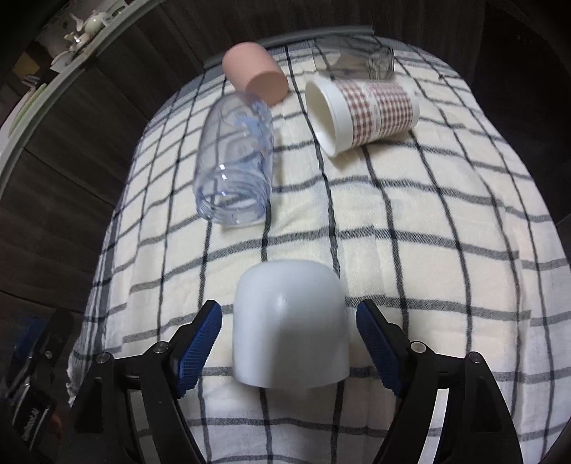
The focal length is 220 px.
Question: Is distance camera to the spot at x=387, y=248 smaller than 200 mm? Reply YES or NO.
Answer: YES.

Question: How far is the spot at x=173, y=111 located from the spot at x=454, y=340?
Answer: 516 mm.

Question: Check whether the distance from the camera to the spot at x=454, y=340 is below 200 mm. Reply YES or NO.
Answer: YES.

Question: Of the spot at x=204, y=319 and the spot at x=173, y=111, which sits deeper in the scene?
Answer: The spot at x=173, y=111.

